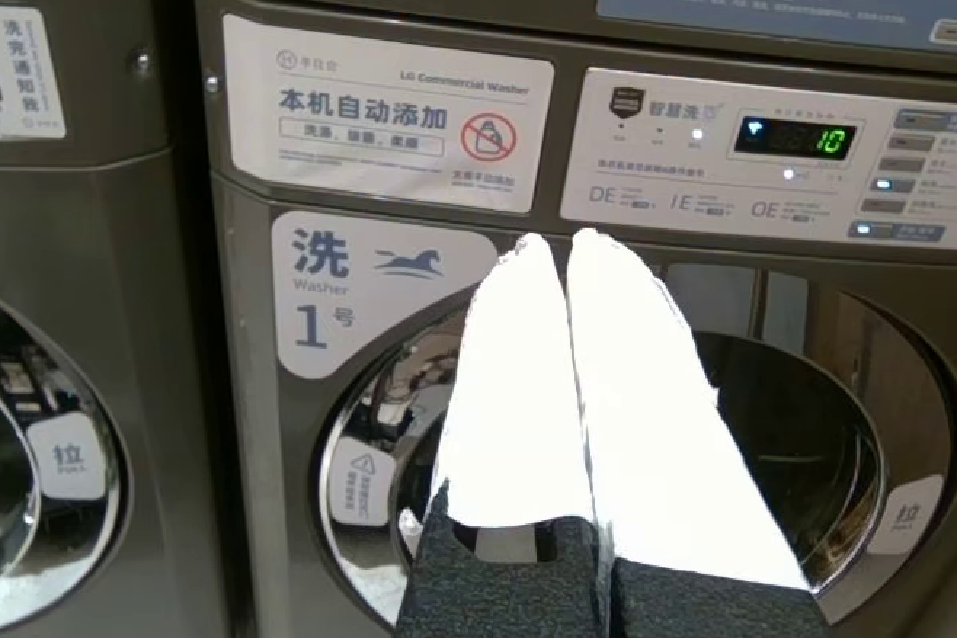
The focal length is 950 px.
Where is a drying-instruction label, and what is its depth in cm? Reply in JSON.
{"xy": [374, 118], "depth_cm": 56.0}
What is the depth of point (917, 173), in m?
0.578
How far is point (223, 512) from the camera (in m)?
0.904
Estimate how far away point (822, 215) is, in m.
0.597
